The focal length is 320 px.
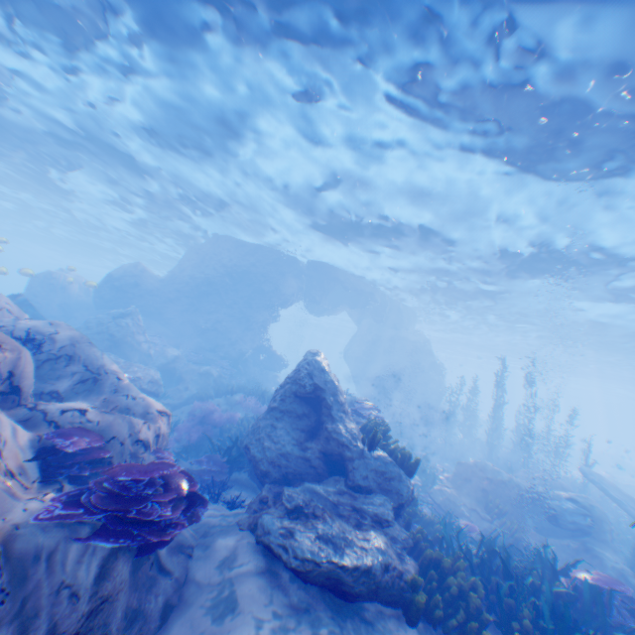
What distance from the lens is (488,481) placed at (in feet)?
42.0

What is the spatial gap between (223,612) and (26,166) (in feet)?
95.9

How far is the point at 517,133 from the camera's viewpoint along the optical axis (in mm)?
9898

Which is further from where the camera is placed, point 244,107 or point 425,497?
point 425,497

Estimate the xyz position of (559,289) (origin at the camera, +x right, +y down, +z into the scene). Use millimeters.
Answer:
(15326, -1794, 20141)

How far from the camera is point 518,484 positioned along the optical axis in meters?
12.8

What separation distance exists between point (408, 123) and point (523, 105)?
324 cm

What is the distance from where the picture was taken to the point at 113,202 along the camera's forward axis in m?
24.5

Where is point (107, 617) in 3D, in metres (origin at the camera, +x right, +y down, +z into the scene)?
(-2.46, 3.52, 3.72)

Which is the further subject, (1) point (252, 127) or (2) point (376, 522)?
(1) point (252, 127)

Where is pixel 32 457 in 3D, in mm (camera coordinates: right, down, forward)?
(-4331, 2131, 4820)

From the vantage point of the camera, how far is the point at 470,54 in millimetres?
8000

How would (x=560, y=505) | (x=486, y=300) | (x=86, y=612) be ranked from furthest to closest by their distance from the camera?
(x=486, y=300) → (x=560, y=505) → (x=86, y=612)

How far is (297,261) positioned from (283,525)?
22967mm

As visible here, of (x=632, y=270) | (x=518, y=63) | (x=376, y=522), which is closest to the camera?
(x=376, y=522)

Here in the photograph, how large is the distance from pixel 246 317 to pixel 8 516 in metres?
22.2

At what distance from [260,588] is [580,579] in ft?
22.6

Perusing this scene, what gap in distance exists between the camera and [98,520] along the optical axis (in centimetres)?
421

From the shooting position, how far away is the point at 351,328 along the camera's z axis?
5784 centimetres

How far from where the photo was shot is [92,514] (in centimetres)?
390

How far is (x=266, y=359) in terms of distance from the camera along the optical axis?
90.9 ft

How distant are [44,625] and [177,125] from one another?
51.3ft

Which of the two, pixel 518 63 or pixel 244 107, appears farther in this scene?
pixel 244 107
